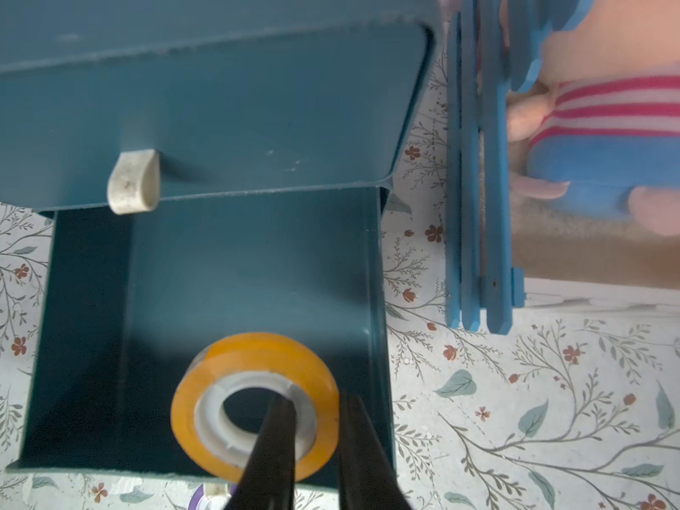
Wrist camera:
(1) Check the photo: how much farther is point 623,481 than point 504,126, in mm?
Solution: 49
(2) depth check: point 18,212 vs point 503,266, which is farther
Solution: point 18,212
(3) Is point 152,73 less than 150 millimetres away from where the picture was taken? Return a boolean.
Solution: True
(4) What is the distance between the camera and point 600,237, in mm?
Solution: 218
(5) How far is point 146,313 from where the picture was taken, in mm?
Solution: 188
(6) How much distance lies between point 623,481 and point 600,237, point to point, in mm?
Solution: 178
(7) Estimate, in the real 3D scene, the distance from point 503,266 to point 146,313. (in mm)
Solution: 232
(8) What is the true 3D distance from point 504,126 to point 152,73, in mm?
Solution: 201
